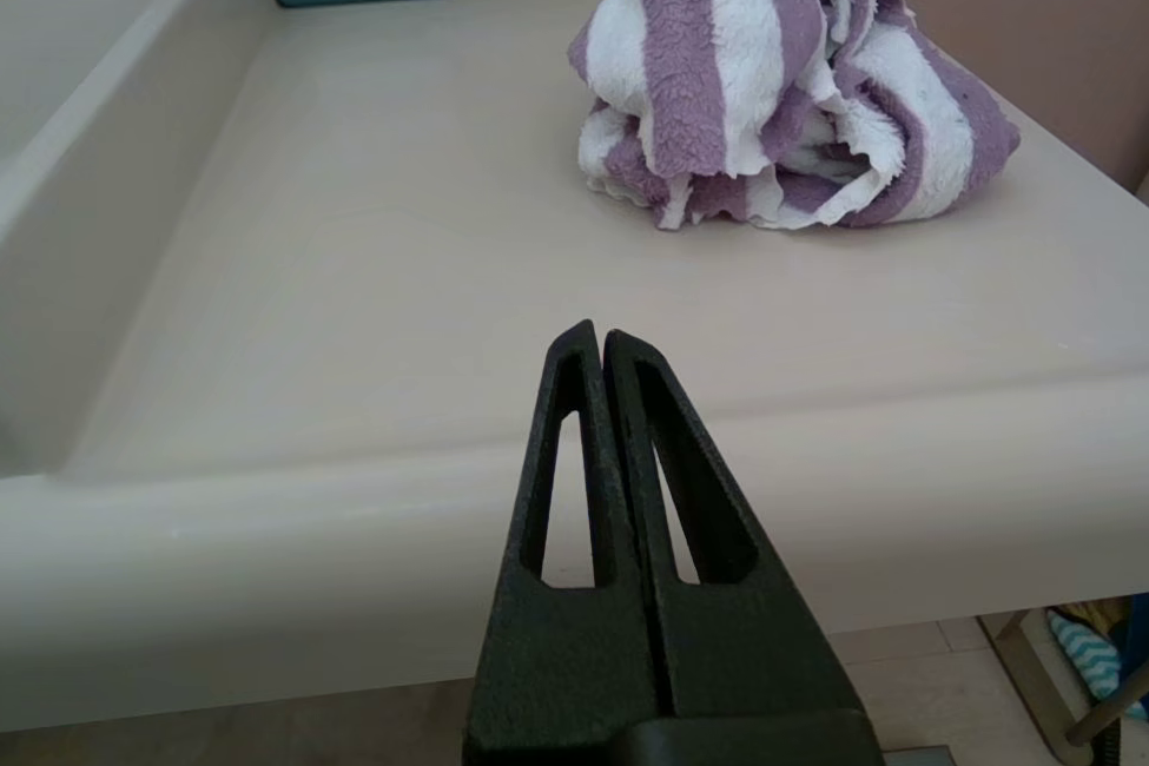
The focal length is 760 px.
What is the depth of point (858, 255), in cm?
25.4
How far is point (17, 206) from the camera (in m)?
0.21
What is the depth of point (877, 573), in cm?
20.2
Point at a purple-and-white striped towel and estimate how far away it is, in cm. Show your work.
Pixel: (787, 117)
Opposite edges: (593, 91), (988, 91)
Span in the image = 988 - 593 = 395 px
True span ≈ 13.7 cm
Depth = focal length · true span / span in the image = 760 · 13.7 / 395 = 26.4 cm
